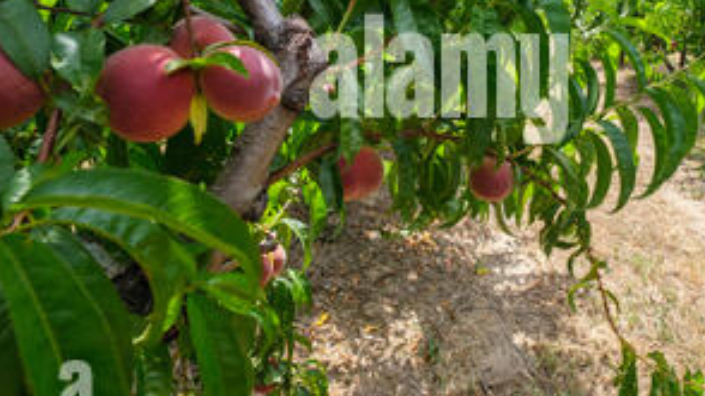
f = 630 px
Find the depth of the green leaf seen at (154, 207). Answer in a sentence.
From the look of it, the green leaf seen at (154, 207) is 318 mm from the camera.

